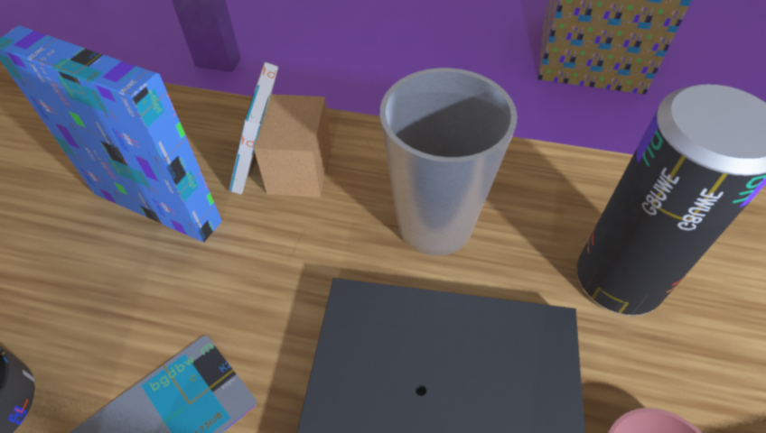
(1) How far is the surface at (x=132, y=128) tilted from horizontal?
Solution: 90°
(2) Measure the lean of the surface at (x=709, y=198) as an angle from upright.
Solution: 0°
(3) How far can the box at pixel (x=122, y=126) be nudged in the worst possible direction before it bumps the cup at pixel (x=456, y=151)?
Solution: 108 mm
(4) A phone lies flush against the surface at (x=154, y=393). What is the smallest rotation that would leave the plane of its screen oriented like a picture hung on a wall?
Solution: 90°
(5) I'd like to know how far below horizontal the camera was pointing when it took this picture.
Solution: 53°
